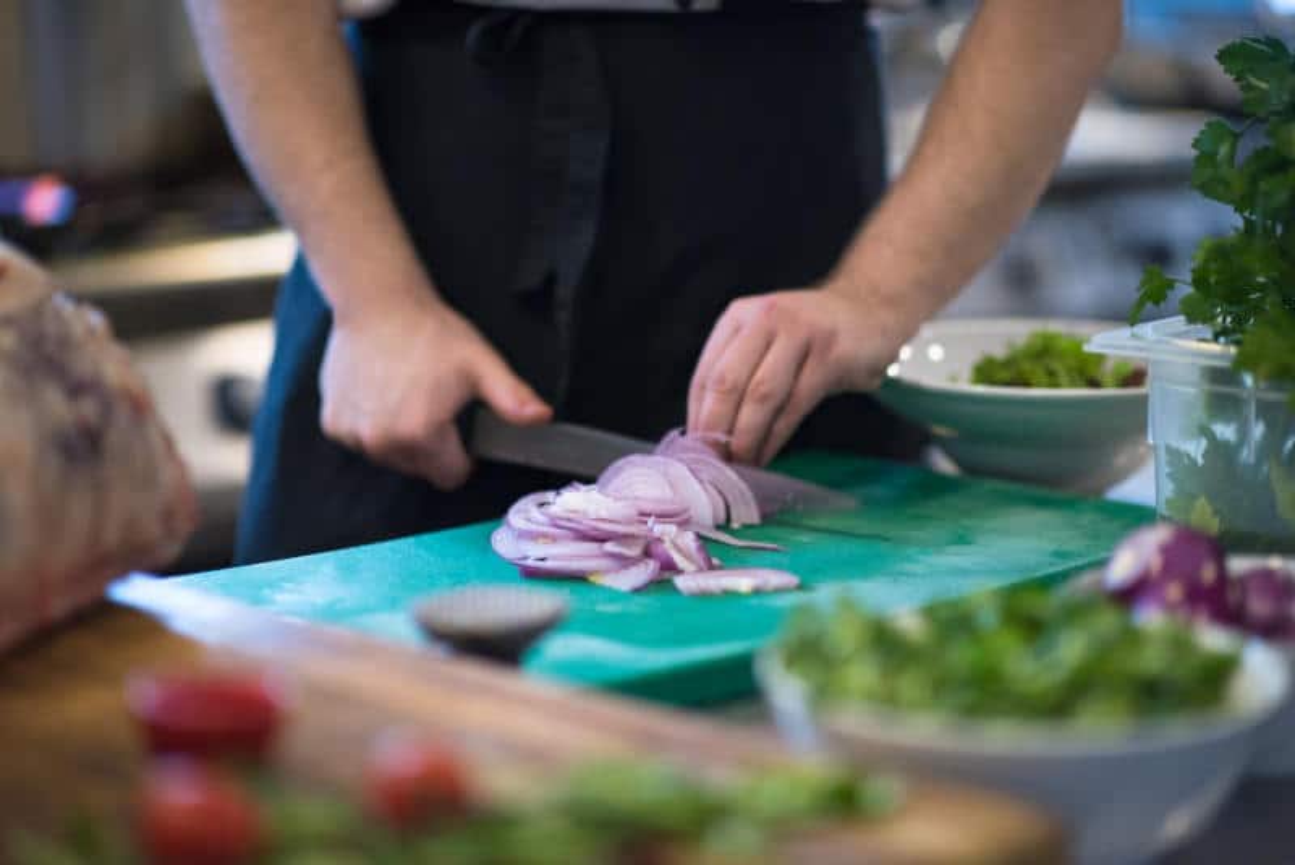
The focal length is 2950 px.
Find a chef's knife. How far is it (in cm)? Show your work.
Location: (614, 446)
Edge pixels: (468, 430), (857, 504)
Size in pixels = √((857 - 468)² + (504 - 430)²) = 396 px
True size ≈ 20.2 cm
Depth = focal length × true size / size in pixels = 2950 × 20.2 / 396 = 150.5 cm
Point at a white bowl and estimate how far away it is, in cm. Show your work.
Location: (1017, 413)
Edge pixels: (894, 365), (1146, 455)
Size in pixels = √((1146 - 894)² + (455 - 365)²) = 268 px
True size ≈ 14.2 cm
Depth = focal length × true size / size in pixels = 2950 × 14.2 / 268 = 156.3 cm
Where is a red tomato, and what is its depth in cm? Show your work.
Location: (206, 711)
Edge pixels: (127, 703), (280, 718)
Size in pixels = √((280 - 127)² + (718 - 703)²) = 154 px
True size ≈ 5.3 cm
Depth = focal length × true size / size in pixels = 2950 × 5.3 / 154 = 101.5 cm
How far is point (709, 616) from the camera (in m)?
1.27
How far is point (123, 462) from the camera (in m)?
1.17
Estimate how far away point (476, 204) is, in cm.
158.6
